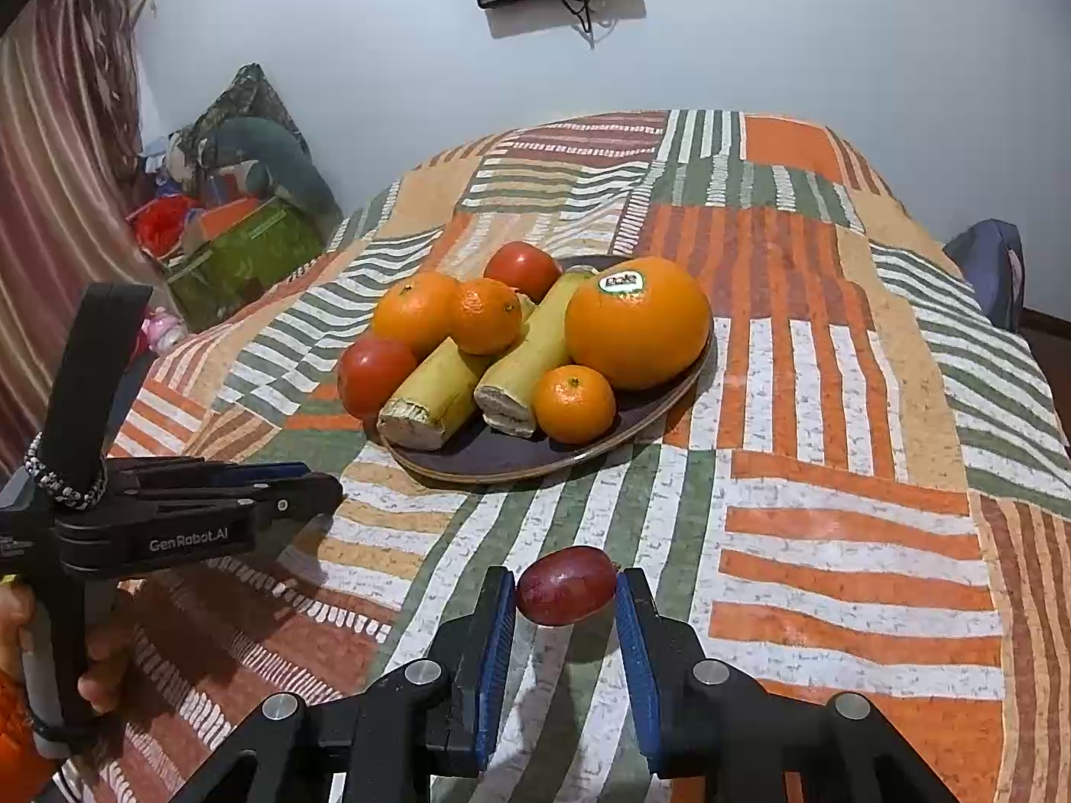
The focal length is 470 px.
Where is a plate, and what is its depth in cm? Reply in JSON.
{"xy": [498, 461], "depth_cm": 21.7}
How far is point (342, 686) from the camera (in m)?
0.15
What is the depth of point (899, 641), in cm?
12.0
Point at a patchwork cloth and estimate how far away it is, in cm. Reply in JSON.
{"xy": [842, 438], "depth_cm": 18.1}
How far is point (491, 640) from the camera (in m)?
0.09
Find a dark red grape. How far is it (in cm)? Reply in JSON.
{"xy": [567, 584], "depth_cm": 11.7}
